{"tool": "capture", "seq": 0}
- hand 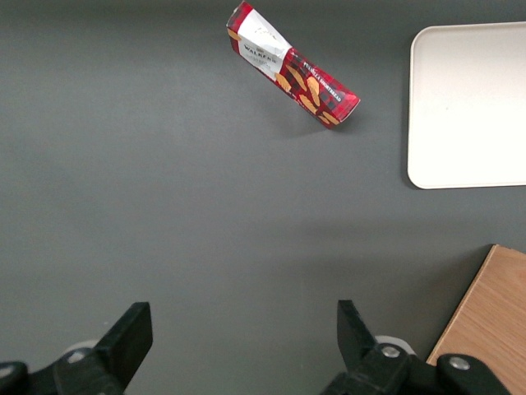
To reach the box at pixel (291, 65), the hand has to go right.
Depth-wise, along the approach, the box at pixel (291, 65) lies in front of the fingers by 32.4 cm.
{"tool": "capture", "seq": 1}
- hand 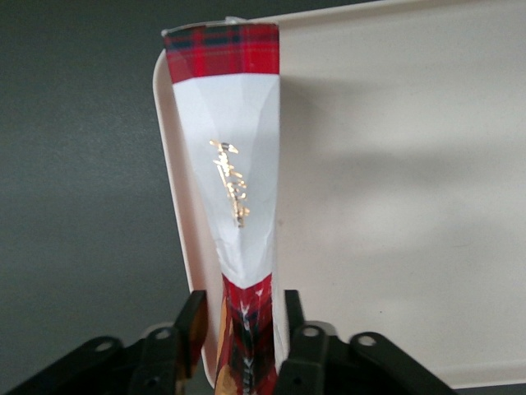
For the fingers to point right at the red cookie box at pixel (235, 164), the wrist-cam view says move up.
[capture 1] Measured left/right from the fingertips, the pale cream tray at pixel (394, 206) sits 10.2 cm right.
